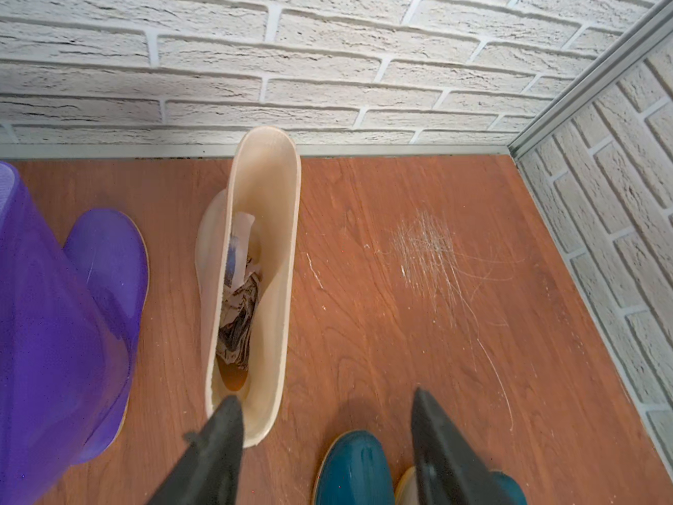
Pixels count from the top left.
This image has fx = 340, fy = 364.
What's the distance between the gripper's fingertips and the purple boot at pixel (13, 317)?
0.160 m

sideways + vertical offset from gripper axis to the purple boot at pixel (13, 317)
left by 0.147 m, down by 0.025 m

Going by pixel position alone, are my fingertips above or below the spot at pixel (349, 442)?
above

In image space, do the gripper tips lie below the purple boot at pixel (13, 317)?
yes

